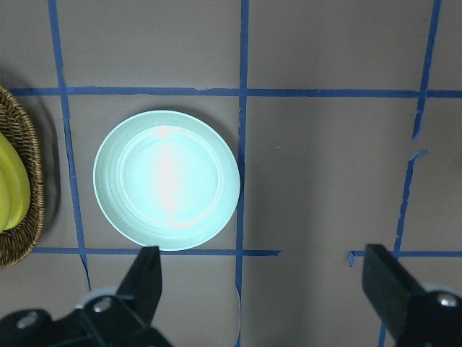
the plate at x=167, y=184 distance (gripper tips)	0.333m
